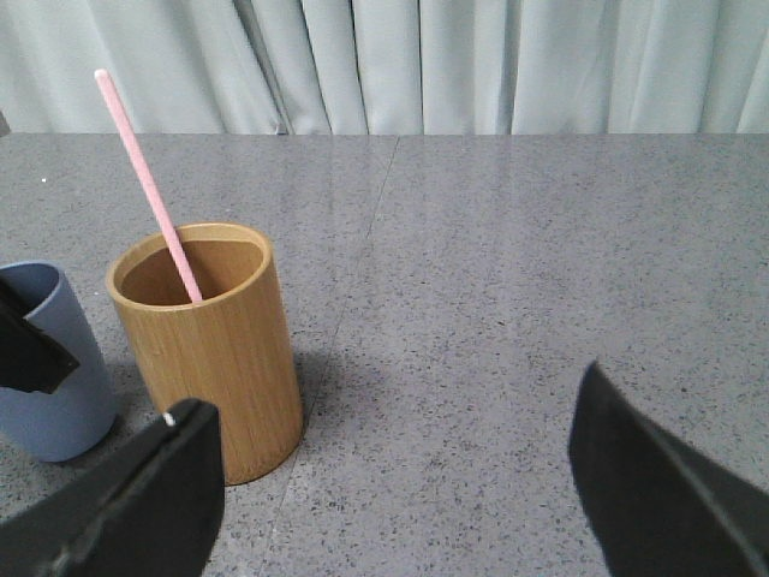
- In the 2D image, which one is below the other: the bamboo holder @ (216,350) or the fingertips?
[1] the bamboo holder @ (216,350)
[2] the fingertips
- [2] the fingertips
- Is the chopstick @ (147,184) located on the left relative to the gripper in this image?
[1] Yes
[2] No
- [1] Yes
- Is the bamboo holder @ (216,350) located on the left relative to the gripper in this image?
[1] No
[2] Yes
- [2] Yes
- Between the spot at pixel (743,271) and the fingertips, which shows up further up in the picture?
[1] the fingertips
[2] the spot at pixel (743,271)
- [2] the spot at pixel (743,271)
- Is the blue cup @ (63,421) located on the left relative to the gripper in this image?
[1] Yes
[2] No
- [1] Yes
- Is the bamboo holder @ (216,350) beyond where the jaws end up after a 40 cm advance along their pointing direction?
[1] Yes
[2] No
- [2] No
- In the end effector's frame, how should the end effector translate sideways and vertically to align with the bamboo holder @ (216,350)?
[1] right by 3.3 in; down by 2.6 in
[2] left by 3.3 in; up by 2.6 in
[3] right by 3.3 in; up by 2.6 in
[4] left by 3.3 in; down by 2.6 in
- [4] left by 3.3 in; down by 2.6 in
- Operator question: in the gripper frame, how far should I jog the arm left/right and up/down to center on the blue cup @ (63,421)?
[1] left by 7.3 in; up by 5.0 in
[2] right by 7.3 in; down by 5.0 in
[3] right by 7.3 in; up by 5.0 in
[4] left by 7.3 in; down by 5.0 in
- [4] left by 7.3 in; down by 5.0 in
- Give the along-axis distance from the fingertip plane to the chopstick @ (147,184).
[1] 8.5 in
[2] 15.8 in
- [1] 8.5 in
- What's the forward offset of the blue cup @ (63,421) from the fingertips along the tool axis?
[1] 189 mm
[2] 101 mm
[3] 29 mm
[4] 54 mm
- [1] 189 mm
